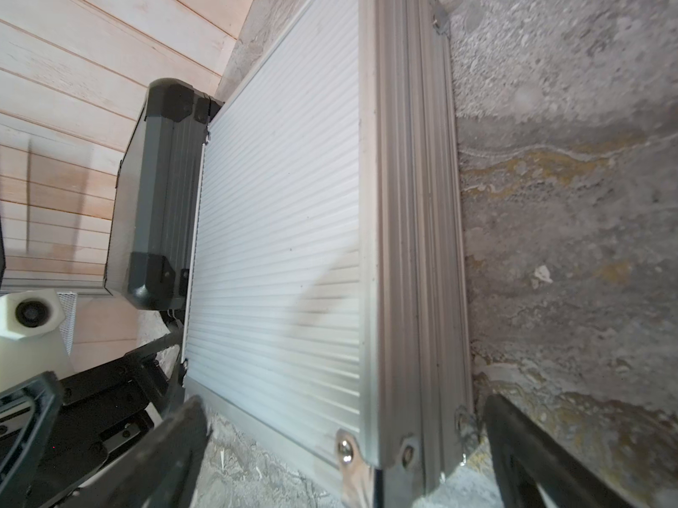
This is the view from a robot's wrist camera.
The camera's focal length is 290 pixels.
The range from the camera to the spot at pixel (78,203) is 63 cm.
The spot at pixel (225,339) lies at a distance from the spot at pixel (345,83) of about 15 cm.
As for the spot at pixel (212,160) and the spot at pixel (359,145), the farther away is the spot at pixel (212,160).
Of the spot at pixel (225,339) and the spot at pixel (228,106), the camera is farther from the spot at pixel (228,106).
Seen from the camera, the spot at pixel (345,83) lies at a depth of 12 cm.
